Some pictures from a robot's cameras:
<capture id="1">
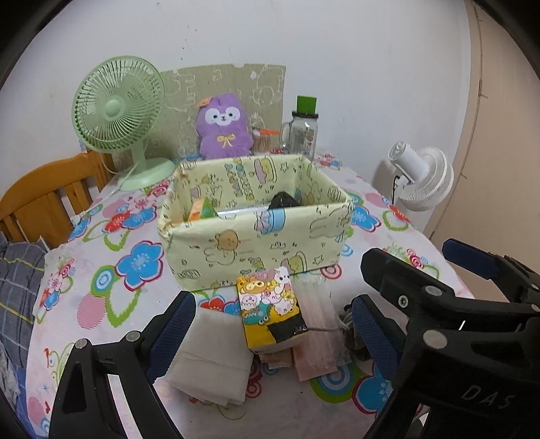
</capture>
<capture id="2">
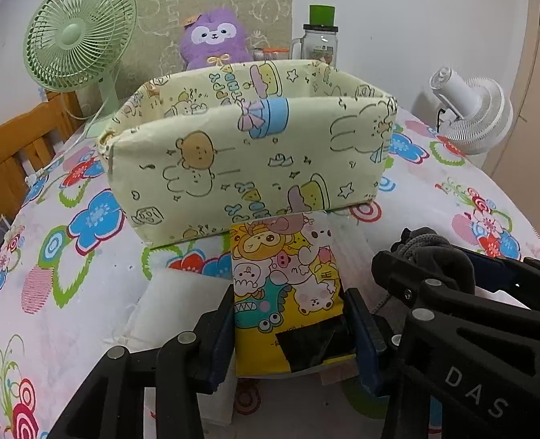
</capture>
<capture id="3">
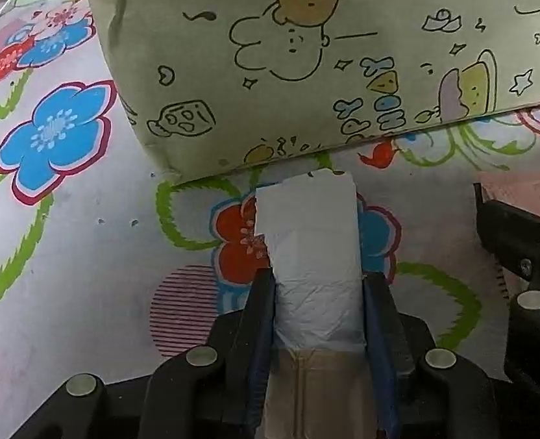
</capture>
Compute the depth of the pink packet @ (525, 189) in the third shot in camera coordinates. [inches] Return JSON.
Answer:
{"answer_in": 5.2}
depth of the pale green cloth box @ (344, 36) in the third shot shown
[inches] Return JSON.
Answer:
{"answer_in": 4.4}
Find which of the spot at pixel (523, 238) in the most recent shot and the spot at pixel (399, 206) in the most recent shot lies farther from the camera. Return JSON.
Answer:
{"answer": "spot at pixel (399, 206) in the most recent shot"}
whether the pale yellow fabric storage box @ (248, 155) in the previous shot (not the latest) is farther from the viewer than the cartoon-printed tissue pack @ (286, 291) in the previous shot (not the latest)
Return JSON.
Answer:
{"answer": true}
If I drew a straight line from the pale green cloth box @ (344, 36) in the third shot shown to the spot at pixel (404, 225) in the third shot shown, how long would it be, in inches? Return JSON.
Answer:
{"answer_in": 2.8}
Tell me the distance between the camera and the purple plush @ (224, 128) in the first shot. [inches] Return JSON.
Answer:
{"answer_in": 17.8}
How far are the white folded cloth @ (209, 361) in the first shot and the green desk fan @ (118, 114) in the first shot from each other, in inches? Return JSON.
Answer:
{"answer_in": 17.0}
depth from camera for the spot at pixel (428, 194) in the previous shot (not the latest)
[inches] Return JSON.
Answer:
{"answer_in": 8.4}
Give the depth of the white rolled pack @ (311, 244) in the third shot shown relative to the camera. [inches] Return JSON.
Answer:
{"answer_in": 4.7}
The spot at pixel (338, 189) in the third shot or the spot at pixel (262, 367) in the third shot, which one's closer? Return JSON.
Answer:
{"answer": "spot at pixel (262, 367) in the third shot"}
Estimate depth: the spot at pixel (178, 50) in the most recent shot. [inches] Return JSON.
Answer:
{"answer_in": 4.1}
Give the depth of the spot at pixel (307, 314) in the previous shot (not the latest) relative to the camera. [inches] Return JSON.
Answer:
{"answer_in": 3.7}
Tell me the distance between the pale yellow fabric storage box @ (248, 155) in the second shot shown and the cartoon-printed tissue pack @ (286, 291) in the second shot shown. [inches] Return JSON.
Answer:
{"answer_in": 3.1}
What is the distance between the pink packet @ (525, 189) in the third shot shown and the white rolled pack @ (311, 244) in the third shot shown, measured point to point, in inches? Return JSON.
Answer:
{"answer_in": 3.5}
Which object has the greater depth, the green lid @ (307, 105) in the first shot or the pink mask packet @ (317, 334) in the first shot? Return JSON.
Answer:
{"answer": "green lid"}
